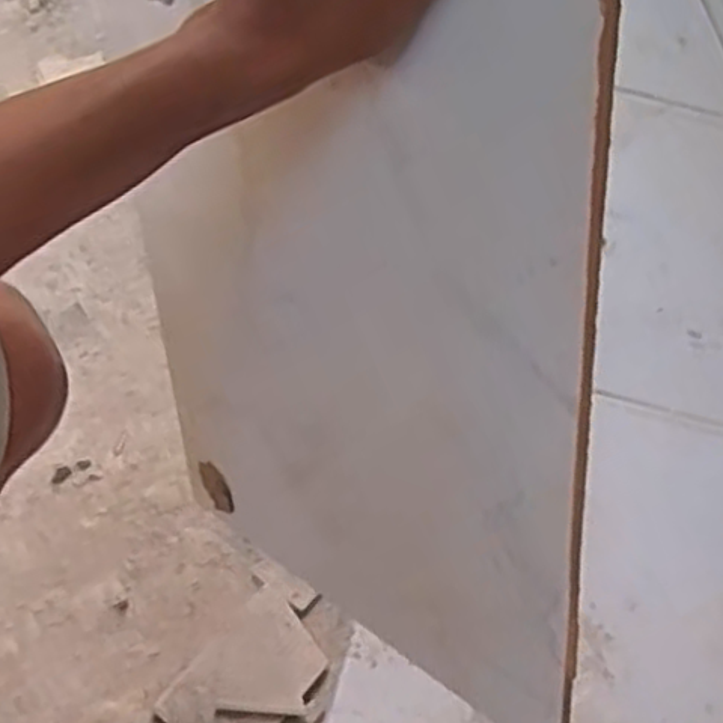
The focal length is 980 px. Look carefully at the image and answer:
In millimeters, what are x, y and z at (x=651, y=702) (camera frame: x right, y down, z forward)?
(218, 257, 722)

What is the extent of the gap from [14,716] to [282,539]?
11.64 inches

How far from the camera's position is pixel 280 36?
0.353 metres

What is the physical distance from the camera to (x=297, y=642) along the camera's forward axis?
773mm

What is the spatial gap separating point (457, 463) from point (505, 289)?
3.88 inches

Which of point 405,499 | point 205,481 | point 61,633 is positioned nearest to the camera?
point 405,499

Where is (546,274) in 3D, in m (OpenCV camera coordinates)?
(0.068, -0.031, 0.358)

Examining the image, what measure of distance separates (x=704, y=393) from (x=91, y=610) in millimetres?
569

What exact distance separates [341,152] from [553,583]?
211 mm

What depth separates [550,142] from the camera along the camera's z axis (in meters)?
0.335

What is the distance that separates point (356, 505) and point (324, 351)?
9.2 cm

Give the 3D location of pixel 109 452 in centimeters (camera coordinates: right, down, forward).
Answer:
(-22.8, 8.3, 88.3)

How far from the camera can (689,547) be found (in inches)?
31.18

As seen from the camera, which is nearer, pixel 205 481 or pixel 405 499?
pixel 405 499

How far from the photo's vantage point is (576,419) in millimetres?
376

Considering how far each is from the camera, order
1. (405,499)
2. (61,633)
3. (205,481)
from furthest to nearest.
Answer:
(61,633) > (205,481) > (405,499)

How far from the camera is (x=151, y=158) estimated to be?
37.6cm

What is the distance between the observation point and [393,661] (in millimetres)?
719

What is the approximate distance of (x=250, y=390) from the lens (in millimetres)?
568

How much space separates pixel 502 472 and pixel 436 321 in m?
0.072

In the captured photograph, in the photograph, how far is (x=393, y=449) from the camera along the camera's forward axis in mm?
479
